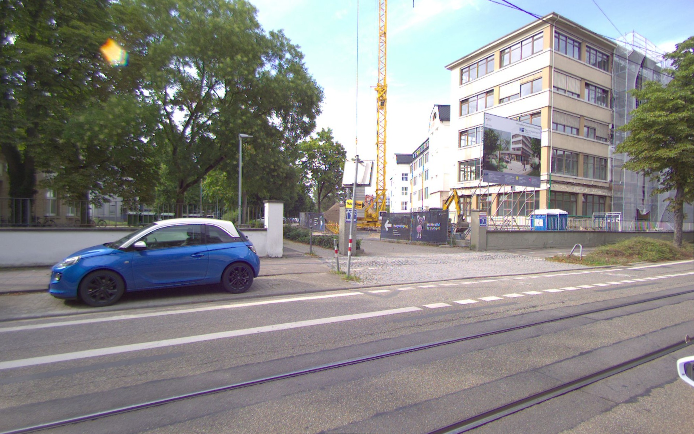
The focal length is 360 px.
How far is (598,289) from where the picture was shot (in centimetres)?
793

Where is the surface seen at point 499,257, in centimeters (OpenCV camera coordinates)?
(614, 150, 1459)

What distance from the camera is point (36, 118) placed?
59.4 feet

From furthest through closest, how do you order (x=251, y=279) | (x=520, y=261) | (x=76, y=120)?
(x=76, y=120) > (x=520, y=261) > (x=251, y=279)

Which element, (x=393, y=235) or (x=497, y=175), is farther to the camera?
(x=393, y=235)

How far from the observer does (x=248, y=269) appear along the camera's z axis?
7454mm

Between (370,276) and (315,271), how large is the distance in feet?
5.01

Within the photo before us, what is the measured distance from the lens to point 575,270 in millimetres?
11630

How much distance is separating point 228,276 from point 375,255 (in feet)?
23.1

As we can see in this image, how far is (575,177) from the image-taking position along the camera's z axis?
38319 millimetres

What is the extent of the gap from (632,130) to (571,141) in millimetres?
18376

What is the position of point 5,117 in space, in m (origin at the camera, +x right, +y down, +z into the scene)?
(-14.11, -4.04, 14.61)

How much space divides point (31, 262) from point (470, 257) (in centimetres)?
1401

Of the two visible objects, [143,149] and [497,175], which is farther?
[497,175]

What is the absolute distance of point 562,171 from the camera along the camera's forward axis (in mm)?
37263

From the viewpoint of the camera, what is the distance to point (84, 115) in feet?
46.1

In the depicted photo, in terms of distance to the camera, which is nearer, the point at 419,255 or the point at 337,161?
the point at 419,255

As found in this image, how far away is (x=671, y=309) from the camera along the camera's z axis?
620 cm

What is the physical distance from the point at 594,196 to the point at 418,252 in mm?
38315

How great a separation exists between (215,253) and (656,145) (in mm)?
22325

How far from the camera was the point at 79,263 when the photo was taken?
5965 millimetres

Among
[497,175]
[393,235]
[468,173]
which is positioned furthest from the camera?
[468,173]

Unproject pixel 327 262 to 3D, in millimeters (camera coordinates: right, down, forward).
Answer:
(-704, 1302, 11200)
